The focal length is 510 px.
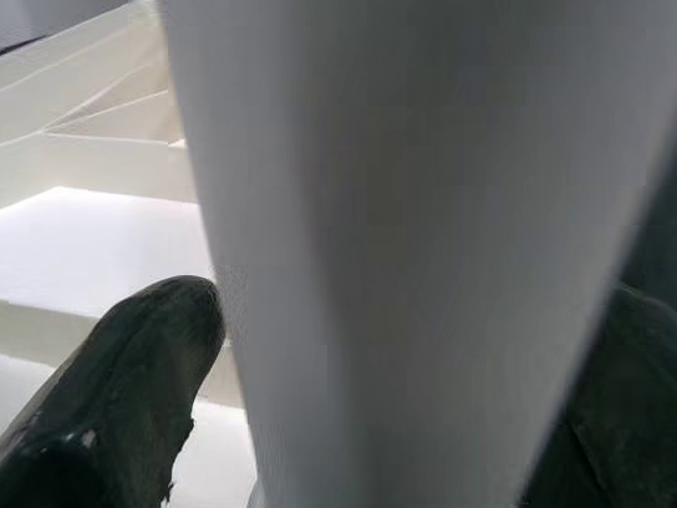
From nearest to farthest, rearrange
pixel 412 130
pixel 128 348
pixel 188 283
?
pixel 412 130 → pixel 128 348 → pixel 188 283

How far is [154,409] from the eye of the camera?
6.8 cm

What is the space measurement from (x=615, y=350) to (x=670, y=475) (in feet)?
0.052

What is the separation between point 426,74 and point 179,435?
0.068 meters

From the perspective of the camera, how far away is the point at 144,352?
0.219 ft

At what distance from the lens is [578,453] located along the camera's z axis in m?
0.079

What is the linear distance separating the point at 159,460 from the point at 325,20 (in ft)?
0.209

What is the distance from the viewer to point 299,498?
73 millimetres

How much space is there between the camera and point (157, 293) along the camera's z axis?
0.087 m

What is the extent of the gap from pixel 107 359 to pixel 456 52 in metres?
0.055

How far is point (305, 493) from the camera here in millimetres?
71

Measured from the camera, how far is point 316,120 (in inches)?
1.89

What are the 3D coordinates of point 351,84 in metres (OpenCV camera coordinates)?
(0.001, -0.016, 0.045)

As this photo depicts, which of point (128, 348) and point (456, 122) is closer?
point (456, 122)

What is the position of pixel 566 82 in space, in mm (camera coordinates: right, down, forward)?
(26, -19, 57)

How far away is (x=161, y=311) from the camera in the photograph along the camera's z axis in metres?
0.074

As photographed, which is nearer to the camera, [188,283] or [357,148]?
[357,148]

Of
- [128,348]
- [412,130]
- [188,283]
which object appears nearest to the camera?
[412,130]

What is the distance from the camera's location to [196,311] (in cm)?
8.1

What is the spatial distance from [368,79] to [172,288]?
2.35 inches

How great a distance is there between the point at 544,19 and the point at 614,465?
6.0 centimetres

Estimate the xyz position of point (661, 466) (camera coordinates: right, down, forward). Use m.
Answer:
(0.040, 0.026, 0.064)
